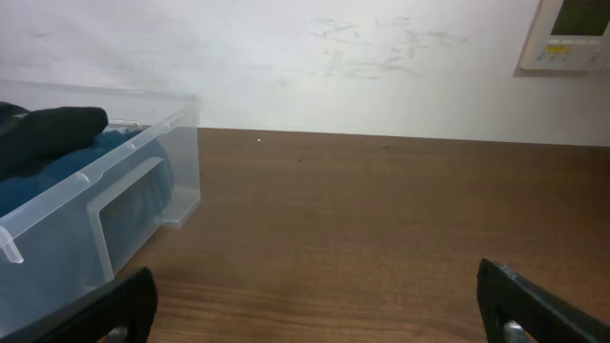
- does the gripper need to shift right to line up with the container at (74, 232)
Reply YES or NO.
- NO
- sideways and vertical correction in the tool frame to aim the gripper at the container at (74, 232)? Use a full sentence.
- The sideways and vertical offset from the gripper's axis to the container at (74, 232) is 0.167 meters left and 0.063 meters down.
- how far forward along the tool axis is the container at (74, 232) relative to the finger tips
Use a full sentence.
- To be level with the container at (74, 232), the gripper must still advance 0.111 meters.
